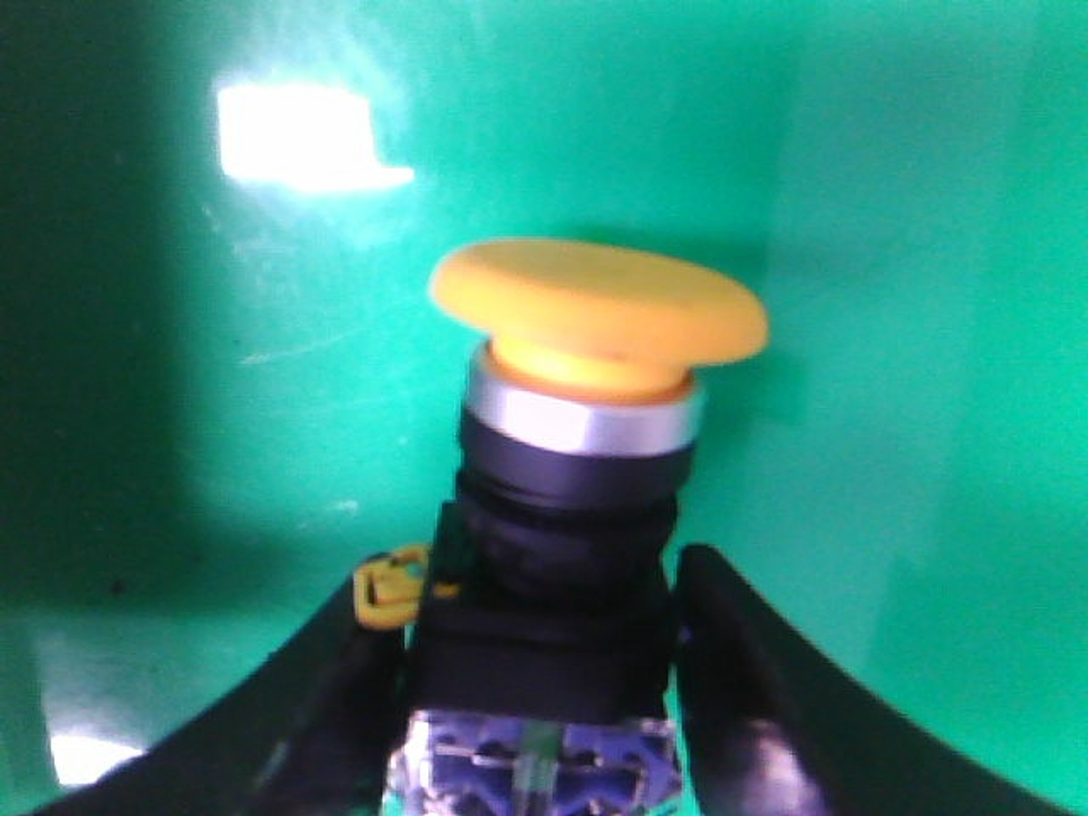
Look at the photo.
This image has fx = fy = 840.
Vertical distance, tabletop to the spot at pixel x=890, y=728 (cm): 6.8
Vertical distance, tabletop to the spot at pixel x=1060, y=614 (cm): 0.0
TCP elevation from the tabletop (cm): 2.2
